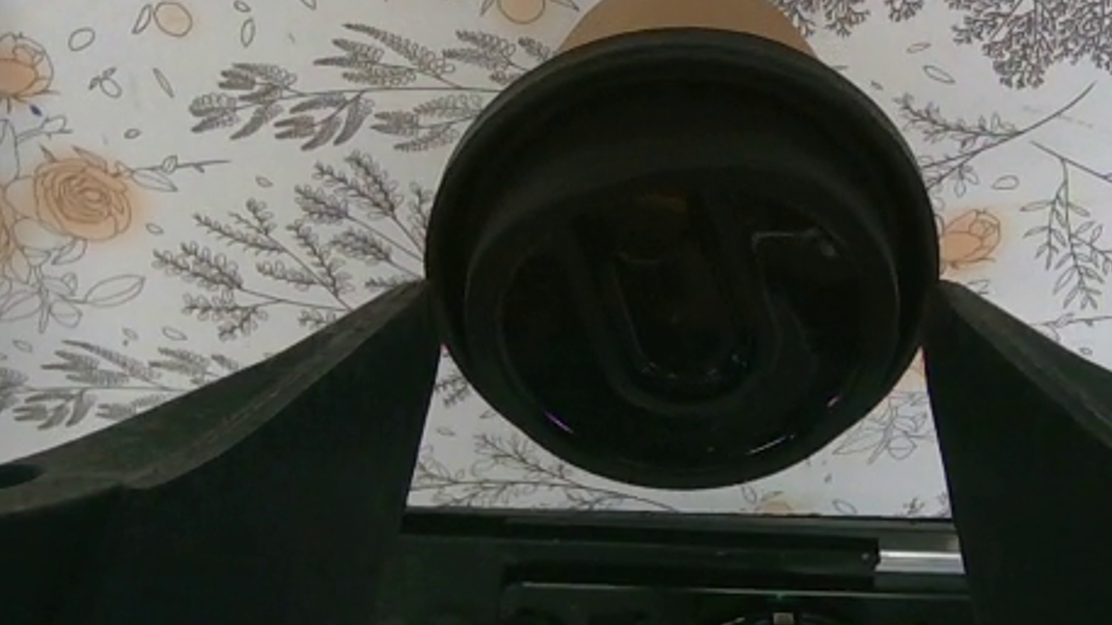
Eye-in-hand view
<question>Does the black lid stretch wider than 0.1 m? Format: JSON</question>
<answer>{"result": false}</answer>
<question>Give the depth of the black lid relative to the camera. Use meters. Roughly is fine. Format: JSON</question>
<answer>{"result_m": 0.15}</answer>
